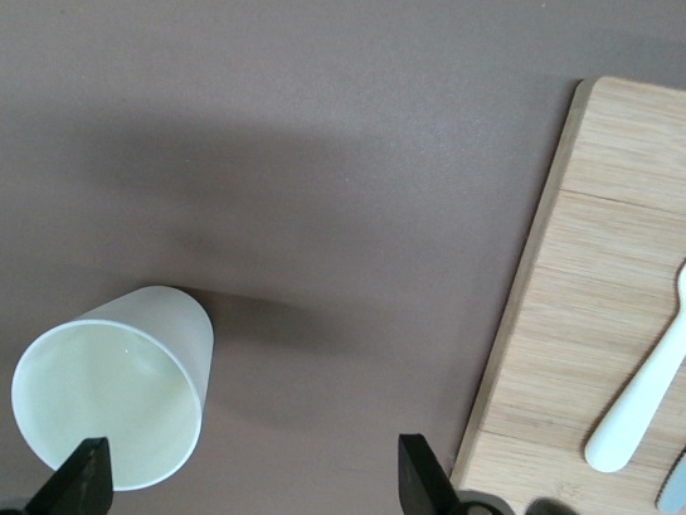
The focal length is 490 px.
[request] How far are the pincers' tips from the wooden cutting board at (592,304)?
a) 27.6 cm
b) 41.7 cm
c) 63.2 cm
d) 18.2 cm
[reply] d
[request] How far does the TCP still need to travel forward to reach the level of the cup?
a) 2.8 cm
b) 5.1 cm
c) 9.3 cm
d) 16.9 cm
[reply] c
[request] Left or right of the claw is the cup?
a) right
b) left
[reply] b
